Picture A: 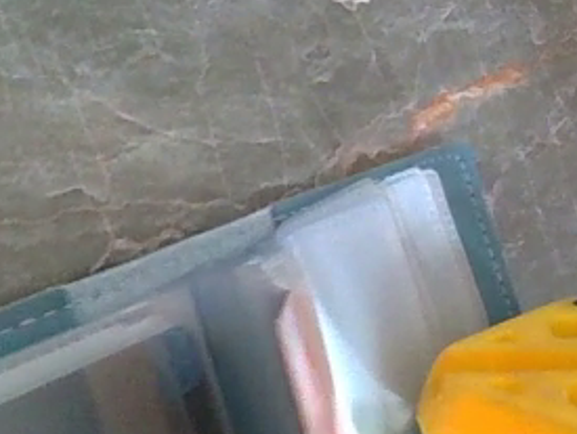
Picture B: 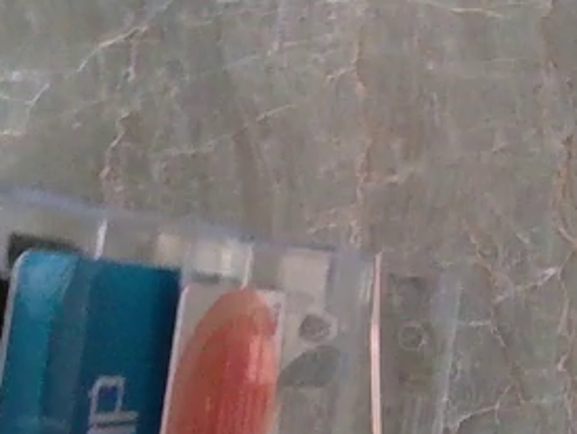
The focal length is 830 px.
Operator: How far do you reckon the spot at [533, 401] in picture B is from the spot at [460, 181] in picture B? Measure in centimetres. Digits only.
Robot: 6.3
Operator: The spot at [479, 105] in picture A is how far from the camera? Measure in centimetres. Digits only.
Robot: 19.6
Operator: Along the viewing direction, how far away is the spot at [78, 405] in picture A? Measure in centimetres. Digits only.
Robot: 11.8
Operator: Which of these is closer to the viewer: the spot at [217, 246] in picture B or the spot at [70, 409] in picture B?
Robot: spot at [70, 409] in picture B
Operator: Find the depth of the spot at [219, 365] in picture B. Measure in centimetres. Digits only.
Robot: 16.5
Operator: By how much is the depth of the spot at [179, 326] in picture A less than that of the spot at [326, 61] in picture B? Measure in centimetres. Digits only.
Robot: 10.1
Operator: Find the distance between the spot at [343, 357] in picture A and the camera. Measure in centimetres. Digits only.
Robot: 14.2
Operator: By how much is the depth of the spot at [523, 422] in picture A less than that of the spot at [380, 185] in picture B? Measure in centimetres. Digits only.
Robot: 10.6
